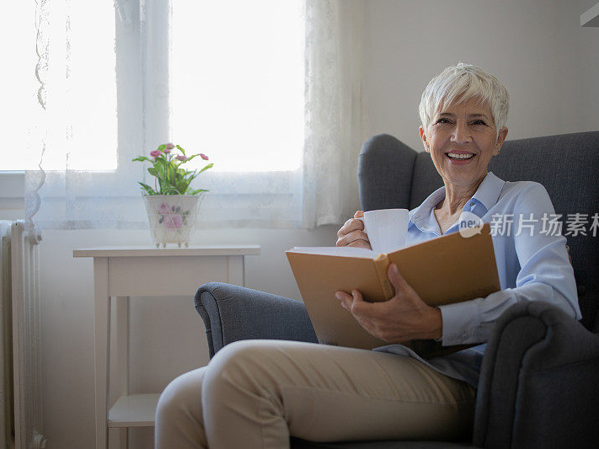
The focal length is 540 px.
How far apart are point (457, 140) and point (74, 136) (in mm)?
1212

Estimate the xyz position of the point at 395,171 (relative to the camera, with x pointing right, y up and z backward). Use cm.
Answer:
(27, 15, -150)

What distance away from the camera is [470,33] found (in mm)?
1840

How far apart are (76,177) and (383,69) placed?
1.06m

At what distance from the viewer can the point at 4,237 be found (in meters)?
1.67

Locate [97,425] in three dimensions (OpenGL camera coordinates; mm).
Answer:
(-549, -547, -1490)

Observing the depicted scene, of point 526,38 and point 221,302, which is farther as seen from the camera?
point 526,38

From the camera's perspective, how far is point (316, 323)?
1043mm

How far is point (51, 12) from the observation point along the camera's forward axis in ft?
5.58

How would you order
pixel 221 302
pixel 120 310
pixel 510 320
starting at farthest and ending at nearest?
pixel 120 310 > pixel 221 302 > pixel 510 320

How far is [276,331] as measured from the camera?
1.13 m

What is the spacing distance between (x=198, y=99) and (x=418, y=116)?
74cm

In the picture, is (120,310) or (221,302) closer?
(221,302)

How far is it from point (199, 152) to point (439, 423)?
3.99 ft

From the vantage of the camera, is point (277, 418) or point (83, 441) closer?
point (277, 418)

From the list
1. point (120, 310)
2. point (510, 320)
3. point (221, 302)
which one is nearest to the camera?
point (510, 320)

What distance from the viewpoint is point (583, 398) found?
86 cm

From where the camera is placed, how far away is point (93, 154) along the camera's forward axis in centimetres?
176

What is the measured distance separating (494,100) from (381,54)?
2.68ft

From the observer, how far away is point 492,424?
2.57 feet

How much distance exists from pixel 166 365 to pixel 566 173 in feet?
4.47

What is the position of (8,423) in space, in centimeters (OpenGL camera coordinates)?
(-89, -60, -167)

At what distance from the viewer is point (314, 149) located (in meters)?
1.73
